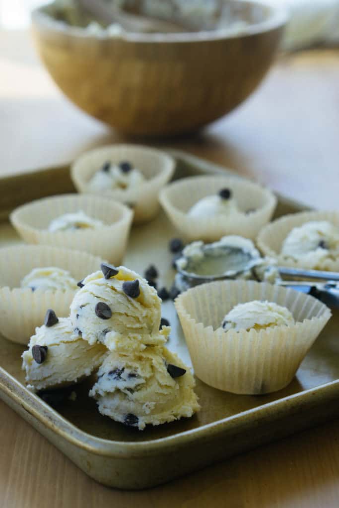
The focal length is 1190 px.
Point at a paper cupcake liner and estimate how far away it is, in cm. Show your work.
Pixel: (251, 346)
Edges: (184, 332), (313, 340)
Apparent span = sqrt((313 - 184)^2 + (340 - 332)^2) = 129 px
Real span: about 6.0 cm
Distance from the camera = focal length * real span / apparent span = 1190 * 6.0 / 129 = 55.3 cm
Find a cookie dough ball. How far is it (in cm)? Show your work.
Pixel: (145, 388)
Edges: (93, 386), (193, 390)
Apparent span = sqrt((193 - 93)^2 + (390 - 386)^2) = 100 px
Real span: about 4.3 cm
Distance from the camera = focal length * real span / apparent span = 1190 * 4.3 / 100 = 51.2 cm
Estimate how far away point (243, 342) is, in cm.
53.6
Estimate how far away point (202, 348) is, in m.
0.546
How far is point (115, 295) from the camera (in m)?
0.502
